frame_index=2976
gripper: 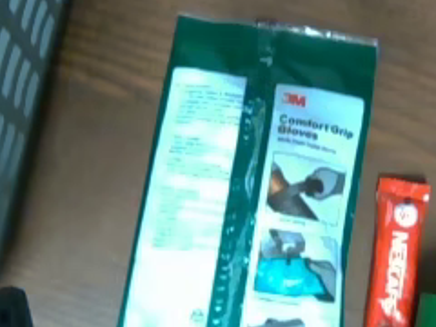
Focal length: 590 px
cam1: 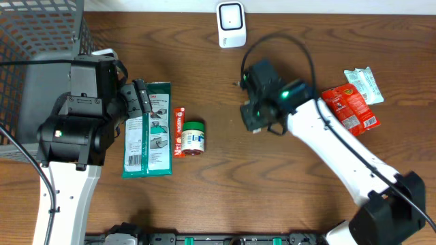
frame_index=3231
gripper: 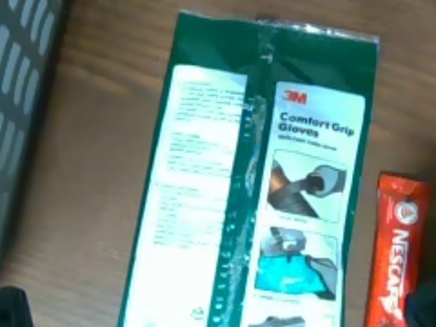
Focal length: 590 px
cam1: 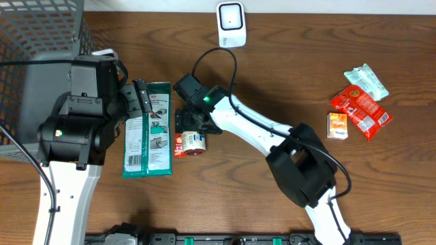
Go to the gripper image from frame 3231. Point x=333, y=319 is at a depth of 35.6 centimetres.
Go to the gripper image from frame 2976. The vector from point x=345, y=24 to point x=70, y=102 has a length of 19.5 centimetres.
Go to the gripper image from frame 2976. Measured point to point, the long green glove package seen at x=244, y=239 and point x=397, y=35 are 17.7 centimetres apart.
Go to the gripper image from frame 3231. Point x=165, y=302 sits 36.2 centimetres from the camera.
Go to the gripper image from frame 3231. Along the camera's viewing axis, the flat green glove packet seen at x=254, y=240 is 36.5 centimetres out.
